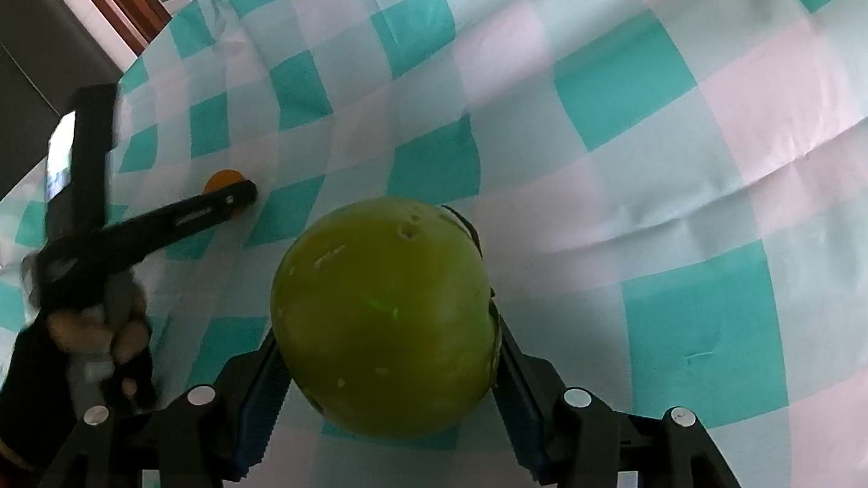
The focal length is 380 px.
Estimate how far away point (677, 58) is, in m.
0.092
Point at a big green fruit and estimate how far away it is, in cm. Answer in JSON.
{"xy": [382, 324], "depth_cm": 7.2}
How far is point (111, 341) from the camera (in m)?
0.161
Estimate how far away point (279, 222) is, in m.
0.242
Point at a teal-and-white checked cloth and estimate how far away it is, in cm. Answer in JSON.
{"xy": [604, 38], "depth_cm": 12.8}
